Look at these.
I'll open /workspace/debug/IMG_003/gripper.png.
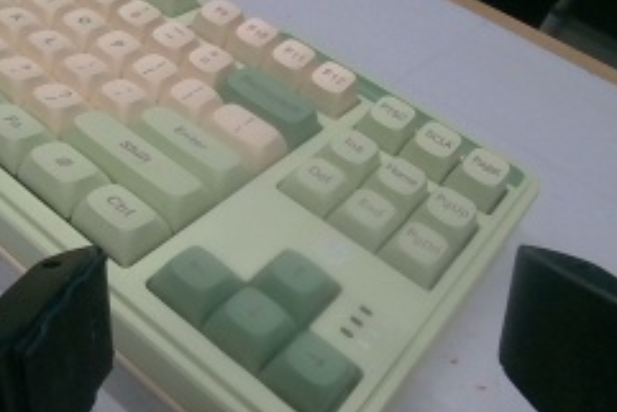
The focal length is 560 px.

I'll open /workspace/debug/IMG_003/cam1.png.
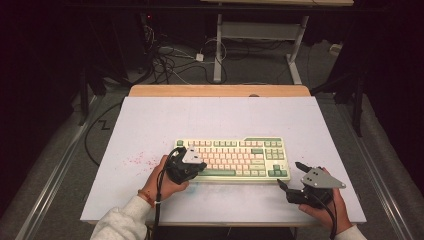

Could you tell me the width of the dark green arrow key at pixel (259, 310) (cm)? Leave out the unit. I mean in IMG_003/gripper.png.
1.7
